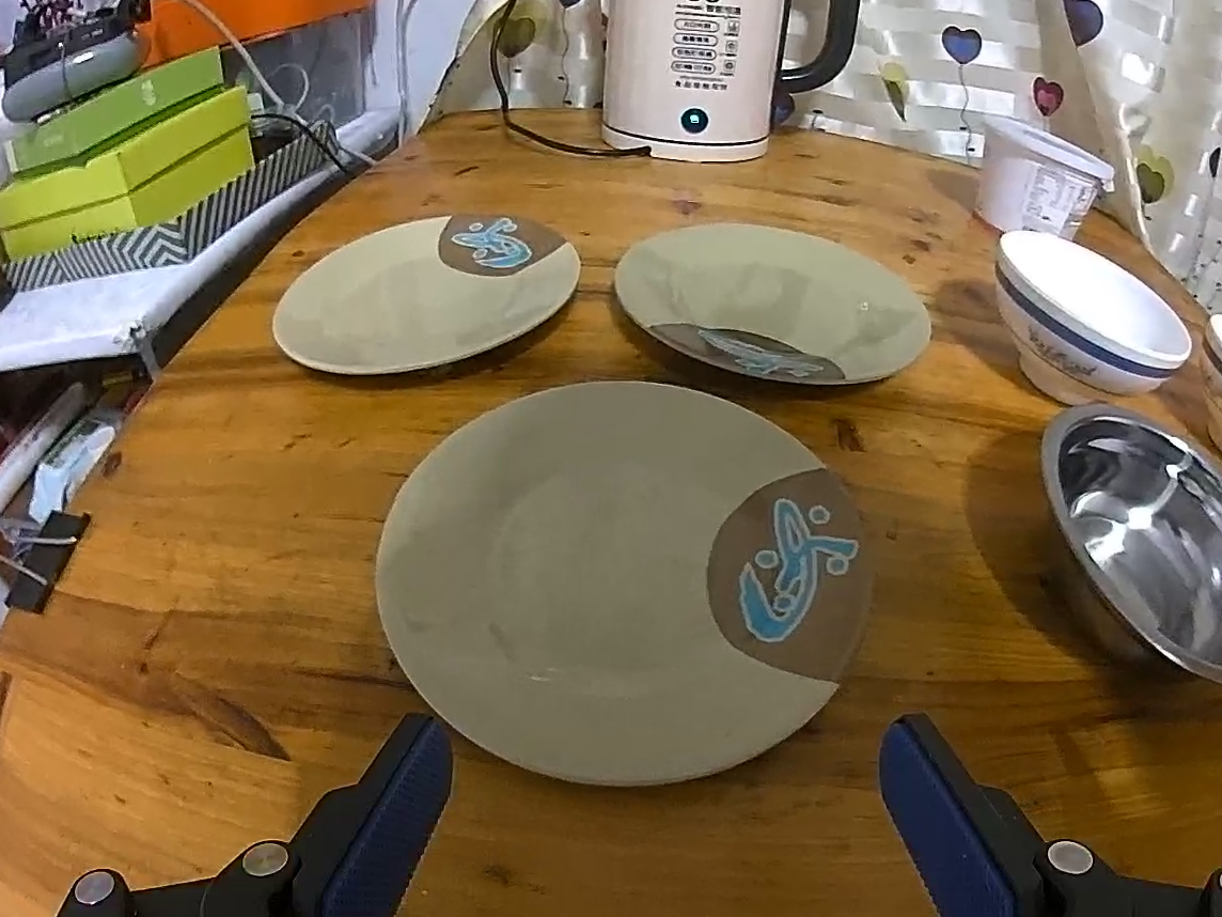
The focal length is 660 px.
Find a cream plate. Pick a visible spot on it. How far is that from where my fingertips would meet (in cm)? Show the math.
Where the fingertips would meet: pixel (658, 720), depth ≈ 13.1 cm
Cream plate: pixel (625, 581), depth ≈ 19.8 cm
Ahead = object depth − fingertip depth = 19.8 − 13.1 = 6.7 cm
Right of the fingertips ≈ -1.0 cm
Down from the fingertips ≈ -2.5 cm
Straight-line distance = √(ahead² + right² + down²) = √(6.7² + (-1.0)² + (-2.5)²) = 7.2 cm
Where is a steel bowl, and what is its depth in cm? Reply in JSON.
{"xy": [1172, 568], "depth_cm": 20.9}
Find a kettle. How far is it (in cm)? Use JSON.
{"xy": [696, 71], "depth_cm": 39.8}
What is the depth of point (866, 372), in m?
0.250
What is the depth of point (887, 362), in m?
0.257
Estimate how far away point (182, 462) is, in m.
0.224
